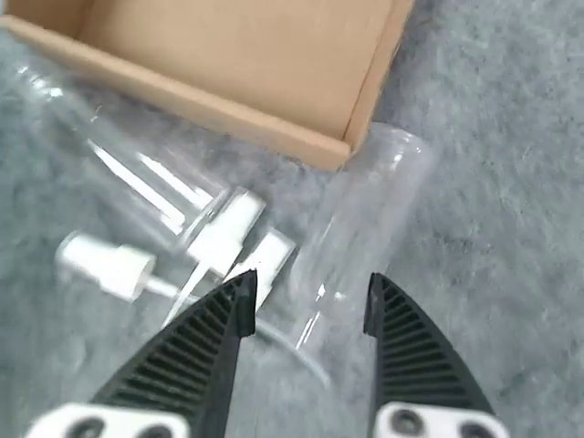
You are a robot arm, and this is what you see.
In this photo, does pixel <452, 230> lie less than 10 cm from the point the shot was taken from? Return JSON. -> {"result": false}
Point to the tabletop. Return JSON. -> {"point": [510, 182]}
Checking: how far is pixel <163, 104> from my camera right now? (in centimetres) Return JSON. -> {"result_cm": 21.3}
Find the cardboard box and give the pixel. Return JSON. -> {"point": [210, 114]}
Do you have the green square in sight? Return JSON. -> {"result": false}
